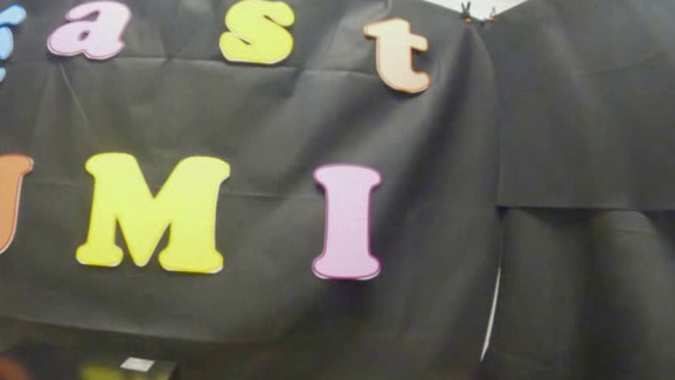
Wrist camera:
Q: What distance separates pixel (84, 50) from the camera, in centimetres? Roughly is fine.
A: 81 centimetres.
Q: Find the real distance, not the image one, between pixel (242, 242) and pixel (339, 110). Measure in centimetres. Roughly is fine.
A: 45 centimetres.
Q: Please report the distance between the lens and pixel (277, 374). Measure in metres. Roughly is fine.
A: 0.75 metres.
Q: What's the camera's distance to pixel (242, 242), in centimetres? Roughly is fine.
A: 81 centimetres.
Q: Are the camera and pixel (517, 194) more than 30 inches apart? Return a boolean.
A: True
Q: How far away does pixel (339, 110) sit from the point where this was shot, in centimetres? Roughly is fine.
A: 94 centimetres.
